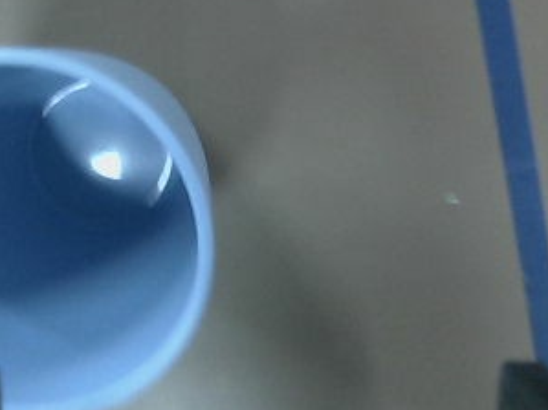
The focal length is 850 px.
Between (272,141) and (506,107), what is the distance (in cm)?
6.8

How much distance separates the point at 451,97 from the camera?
25.2 centimetres

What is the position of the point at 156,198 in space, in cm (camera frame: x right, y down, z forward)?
(-3.5, -0.2, 25.1)

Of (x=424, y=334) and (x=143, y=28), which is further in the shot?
(x=424, y=334)

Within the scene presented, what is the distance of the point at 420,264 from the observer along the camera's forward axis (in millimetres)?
261

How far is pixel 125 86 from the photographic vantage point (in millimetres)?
190

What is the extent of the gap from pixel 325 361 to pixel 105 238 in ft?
0.255

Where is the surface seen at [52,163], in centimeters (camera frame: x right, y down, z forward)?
(-6.6, -1.2, 24.7)

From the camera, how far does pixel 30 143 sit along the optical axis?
0.802ft

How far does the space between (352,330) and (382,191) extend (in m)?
0.044

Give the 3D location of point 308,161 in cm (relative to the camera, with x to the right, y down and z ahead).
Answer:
(1.0, -1.3, 25.4)

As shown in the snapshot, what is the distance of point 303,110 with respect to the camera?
25.1 cm

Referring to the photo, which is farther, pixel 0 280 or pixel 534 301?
pixel 534 301

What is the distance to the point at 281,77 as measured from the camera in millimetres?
248

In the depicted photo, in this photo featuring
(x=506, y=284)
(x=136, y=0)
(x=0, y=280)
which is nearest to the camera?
(x=0, y=280)

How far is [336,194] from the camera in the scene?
0.256 metres

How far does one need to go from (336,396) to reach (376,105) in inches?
3.56

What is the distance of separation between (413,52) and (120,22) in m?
0.085

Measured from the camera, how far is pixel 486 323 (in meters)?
0.265

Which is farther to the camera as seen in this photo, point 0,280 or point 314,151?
point 314,151

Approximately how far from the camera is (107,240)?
245mm

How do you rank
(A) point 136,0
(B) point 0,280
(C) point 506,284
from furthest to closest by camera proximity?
(C) point 506,284 > (A) point 136,0 > (B) point 0,280

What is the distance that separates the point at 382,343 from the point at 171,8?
119 mm
